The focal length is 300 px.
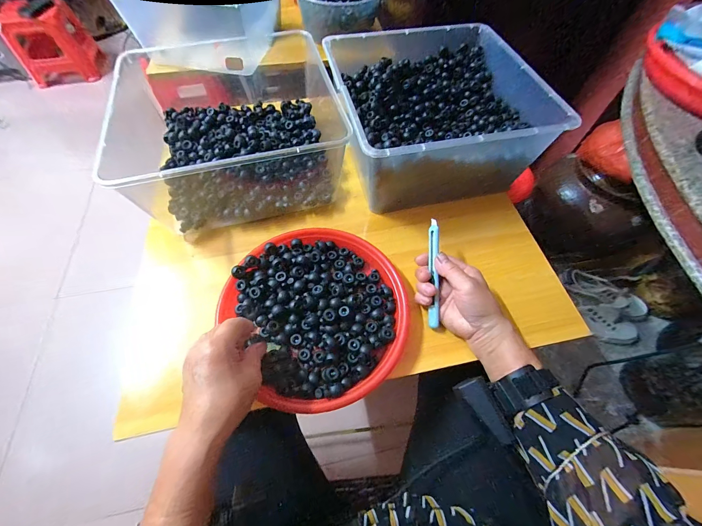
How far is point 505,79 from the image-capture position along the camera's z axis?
48.4 centimetres

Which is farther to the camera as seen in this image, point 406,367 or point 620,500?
point 406,367

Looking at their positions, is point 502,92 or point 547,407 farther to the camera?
point 502,92

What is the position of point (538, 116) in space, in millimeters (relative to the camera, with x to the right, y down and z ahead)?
(279, -218, 438)

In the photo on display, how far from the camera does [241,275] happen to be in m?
0.394

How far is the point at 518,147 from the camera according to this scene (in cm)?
41.5

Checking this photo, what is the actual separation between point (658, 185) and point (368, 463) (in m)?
0.804

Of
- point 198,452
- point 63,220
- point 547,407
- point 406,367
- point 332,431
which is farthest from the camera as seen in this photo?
point 63,220

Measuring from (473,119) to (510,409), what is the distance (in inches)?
17.96

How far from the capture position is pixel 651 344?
83.2cm

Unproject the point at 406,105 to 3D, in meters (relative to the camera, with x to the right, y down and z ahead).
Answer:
(0.099, -0.279, 0.522)

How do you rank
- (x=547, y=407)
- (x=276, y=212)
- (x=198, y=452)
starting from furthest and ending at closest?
(x=276, y=212) → (x=547, y=407) → (x=198, y=452)

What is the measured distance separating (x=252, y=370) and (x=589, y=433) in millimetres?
322

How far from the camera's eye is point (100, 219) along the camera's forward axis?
1.068 m

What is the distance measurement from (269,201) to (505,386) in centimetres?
39.7

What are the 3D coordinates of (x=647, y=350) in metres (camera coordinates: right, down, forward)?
(0.839, 0.247, 0.835)

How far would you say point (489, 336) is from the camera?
34.5 centimetres

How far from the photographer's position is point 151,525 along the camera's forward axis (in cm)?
21.7

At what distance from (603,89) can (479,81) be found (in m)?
0.518

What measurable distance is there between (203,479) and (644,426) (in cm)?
104.6

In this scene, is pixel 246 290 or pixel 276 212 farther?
pixel 276 212

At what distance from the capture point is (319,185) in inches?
19.05

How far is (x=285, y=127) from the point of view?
20.90 inches
